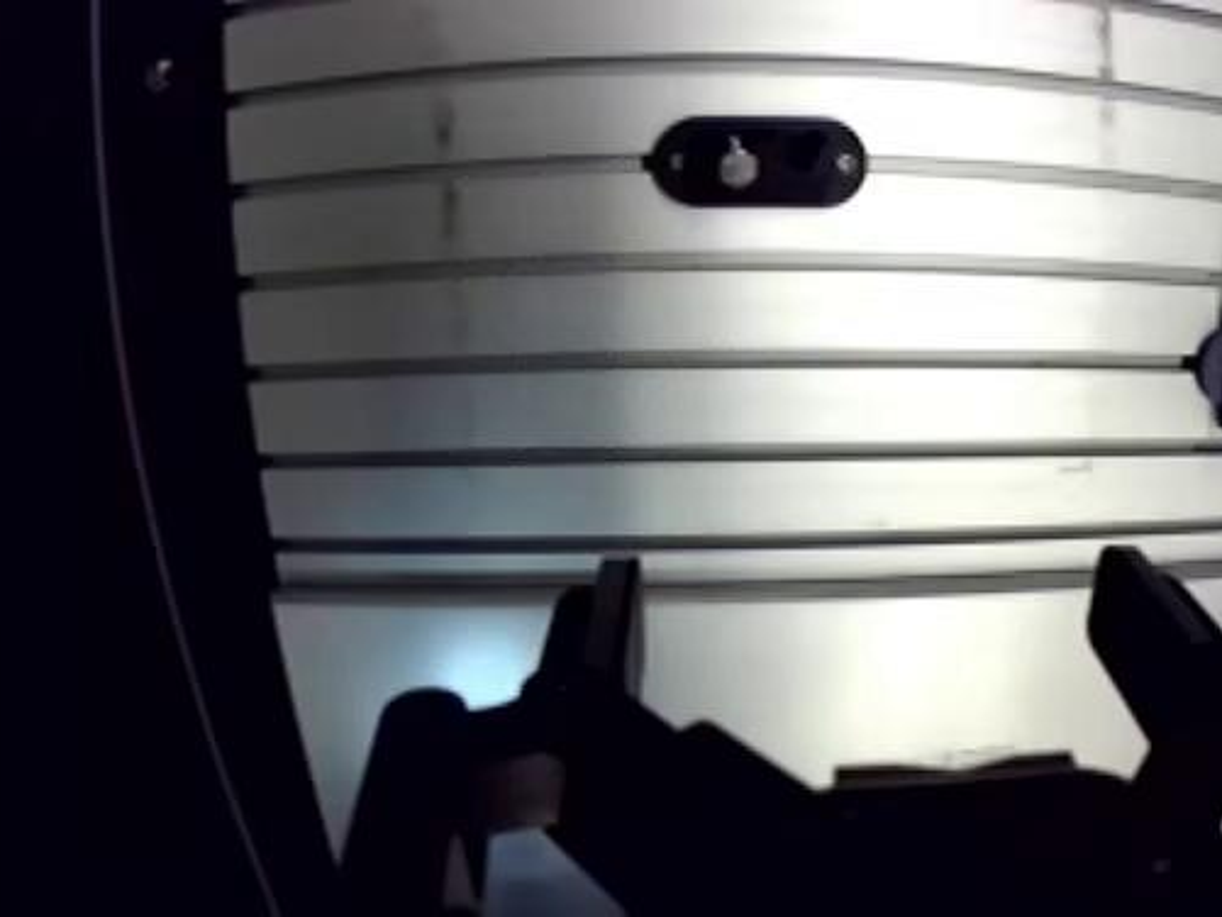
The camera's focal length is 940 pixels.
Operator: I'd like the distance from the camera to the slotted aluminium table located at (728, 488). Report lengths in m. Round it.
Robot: 0.50 m
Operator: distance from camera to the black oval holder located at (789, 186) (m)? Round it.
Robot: 0.44 m
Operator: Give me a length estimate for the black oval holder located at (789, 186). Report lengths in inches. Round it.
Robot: 4 in
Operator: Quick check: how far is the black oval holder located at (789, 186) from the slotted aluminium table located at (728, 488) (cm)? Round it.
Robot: 16 cm
